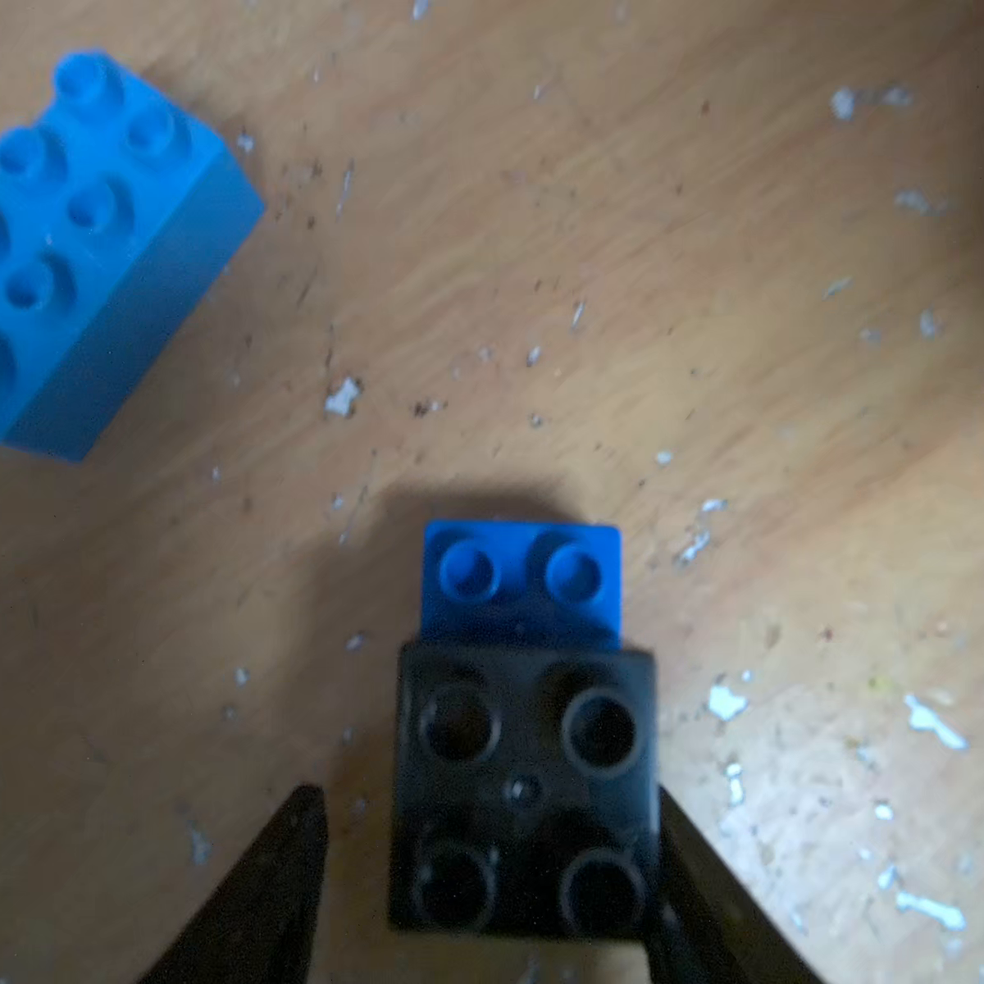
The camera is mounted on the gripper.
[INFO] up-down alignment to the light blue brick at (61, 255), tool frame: up: 8 centimetres
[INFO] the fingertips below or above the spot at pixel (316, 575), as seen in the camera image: below
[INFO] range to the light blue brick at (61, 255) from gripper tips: 11 centimetres
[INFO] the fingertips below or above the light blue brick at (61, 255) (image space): below
